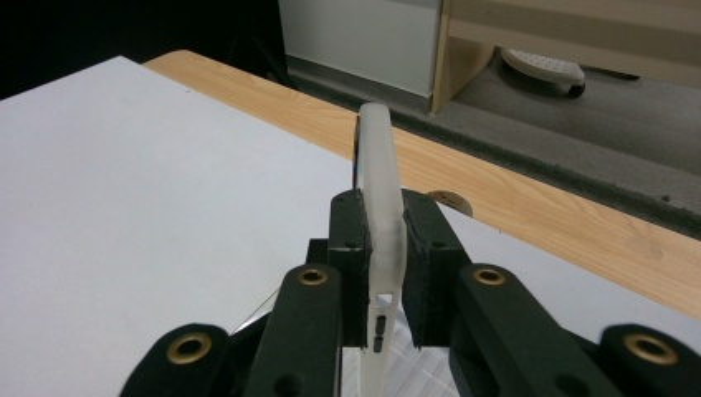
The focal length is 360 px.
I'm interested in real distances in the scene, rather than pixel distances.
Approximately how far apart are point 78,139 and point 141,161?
0.330 ft

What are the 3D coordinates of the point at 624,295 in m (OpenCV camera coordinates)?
(0.176, 0.063, 0.229)

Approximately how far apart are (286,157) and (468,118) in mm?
1309

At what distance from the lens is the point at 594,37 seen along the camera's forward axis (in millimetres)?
1016

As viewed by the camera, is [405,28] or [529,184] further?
[405,28]

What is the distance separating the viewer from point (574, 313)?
0.729 feet

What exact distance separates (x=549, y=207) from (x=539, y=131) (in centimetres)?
125.5

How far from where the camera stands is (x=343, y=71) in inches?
65.74

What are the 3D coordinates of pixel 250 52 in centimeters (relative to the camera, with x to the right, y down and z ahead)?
(-41.6, -61.0, 150.2)

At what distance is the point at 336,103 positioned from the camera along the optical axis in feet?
5.262

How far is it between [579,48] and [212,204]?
1.180 meters

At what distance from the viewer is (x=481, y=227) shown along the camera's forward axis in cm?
27.5

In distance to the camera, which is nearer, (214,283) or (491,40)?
(214,283)

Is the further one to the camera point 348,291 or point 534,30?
point 534,30

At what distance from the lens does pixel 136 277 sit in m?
0.260

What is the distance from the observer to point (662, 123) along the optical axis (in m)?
1.395

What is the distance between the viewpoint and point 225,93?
0.495m

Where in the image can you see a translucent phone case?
(379, 205)
